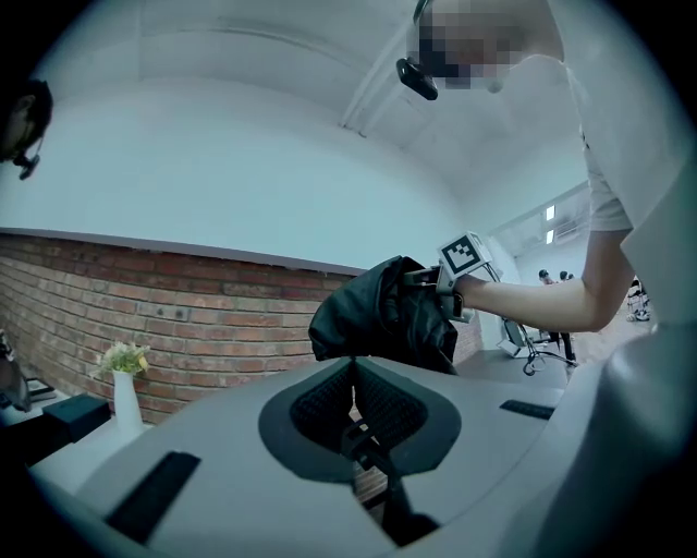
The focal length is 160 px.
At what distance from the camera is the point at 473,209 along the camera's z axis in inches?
72.01

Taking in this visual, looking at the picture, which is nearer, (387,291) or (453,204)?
(387,291)

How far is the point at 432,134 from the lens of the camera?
144.4cm

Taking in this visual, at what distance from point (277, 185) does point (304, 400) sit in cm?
82.2

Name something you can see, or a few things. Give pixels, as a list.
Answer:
- garment [376,316]

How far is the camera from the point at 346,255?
74.3 centimetres

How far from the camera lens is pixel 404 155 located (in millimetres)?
1578

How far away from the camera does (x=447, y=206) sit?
66.54 inches

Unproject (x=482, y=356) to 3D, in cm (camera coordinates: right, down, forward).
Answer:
(115.9, 69.0, 112.0)

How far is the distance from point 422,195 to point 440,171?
108.9cm

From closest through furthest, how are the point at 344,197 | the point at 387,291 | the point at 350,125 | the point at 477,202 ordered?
1. the point at 387,291
2. the point at 344,197
3. the point at 350,125
4. the point at 477,202

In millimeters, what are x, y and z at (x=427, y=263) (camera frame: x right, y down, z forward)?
(541, -102, 1082)

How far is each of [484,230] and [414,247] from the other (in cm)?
144.7

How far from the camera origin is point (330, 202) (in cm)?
79.2

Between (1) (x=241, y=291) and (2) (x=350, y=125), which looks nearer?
(1) (x=241, y=291)

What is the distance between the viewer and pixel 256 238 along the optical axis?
552 millimetres

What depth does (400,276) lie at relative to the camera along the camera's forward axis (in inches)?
13.49

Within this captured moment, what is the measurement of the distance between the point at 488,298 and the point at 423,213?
126.1cm
